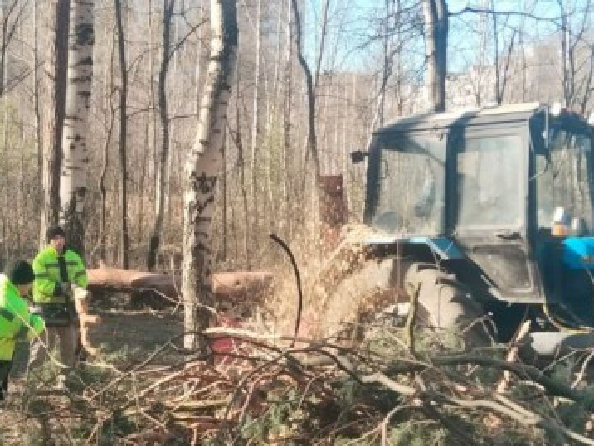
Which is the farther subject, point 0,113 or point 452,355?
point 0,113

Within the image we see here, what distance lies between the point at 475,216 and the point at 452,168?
48 cm

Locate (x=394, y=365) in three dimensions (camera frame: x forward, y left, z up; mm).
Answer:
(3995, -400, -593)

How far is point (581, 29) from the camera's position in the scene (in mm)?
29127

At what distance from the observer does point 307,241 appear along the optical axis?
37.0ft

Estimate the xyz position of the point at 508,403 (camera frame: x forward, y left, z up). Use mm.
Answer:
(3854, -838, -721)

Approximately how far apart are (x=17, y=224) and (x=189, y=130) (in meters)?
9.86

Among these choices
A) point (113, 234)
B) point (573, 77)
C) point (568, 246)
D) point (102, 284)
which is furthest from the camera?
point (573, 77)

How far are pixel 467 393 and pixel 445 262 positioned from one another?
4438mm

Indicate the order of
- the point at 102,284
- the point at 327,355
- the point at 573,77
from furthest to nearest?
the point at 573,77 → the point at 102,284 → the point at 327,355

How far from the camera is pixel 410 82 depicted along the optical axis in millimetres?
21843

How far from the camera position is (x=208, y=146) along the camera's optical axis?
333 inches

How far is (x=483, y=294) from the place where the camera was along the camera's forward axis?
8458 mm

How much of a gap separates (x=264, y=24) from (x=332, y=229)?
20.4 meters

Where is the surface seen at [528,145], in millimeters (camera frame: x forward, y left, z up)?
(8215, -1917, 640)

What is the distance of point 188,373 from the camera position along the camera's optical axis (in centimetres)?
448

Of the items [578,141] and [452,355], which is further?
[578,141]

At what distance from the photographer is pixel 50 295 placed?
313 inches

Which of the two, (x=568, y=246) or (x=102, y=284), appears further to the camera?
(x=102, y=284)

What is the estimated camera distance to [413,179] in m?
8.90

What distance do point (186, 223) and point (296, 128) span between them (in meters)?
18.2

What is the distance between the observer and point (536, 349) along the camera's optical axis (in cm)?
703

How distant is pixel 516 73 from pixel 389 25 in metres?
15.3
